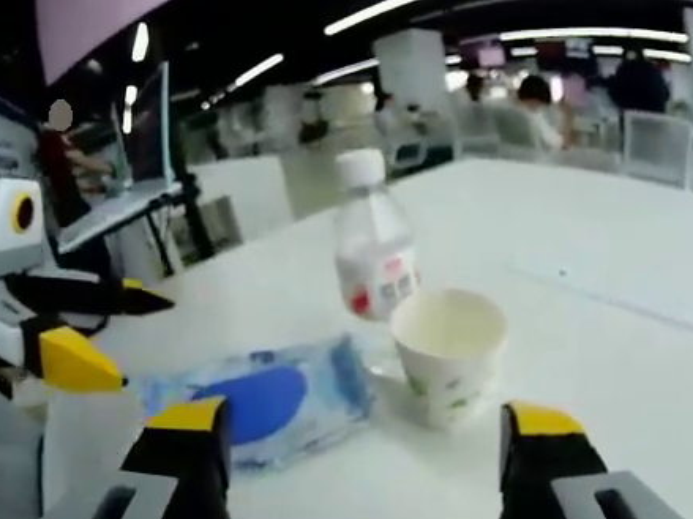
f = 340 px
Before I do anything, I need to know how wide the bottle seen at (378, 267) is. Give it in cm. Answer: 5 centimeters
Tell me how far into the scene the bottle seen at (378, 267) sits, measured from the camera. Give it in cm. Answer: 22 centimeters
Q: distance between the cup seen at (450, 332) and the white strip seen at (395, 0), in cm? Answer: 474 centimeters
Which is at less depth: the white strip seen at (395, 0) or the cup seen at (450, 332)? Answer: The cup
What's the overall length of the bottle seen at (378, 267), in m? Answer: 0.11 meters
